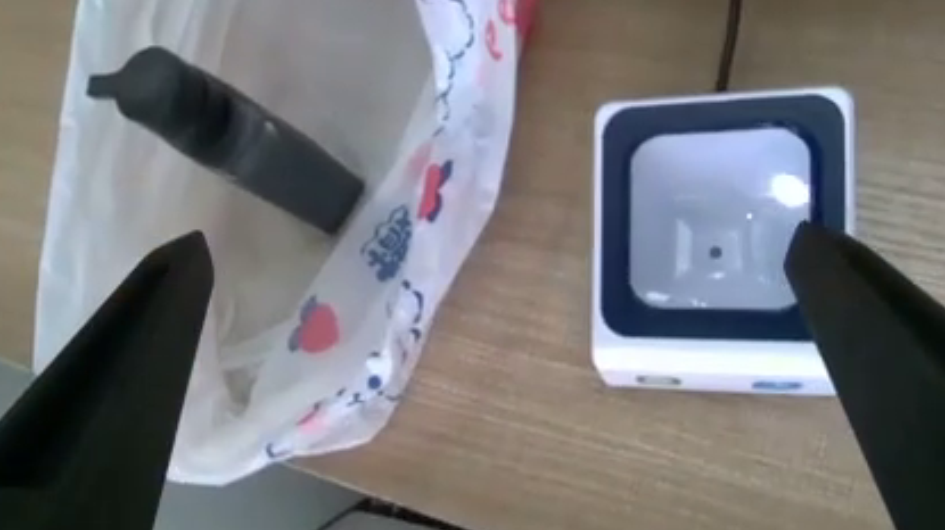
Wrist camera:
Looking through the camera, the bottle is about 30.9 cm away.
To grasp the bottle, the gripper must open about 3.4 cm.
